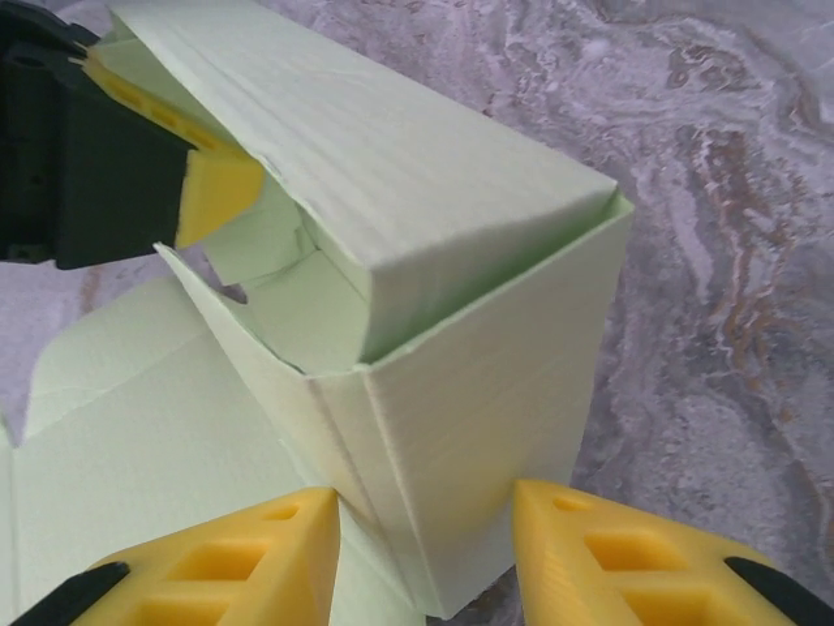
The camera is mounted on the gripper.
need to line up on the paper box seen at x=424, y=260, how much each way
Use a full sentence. The gripper is lined up with the paper box once it moves 1 mm left and 53 mm up.
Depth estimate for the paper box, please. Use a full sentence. Looking through the camera, the paper box is about 56 mm away.
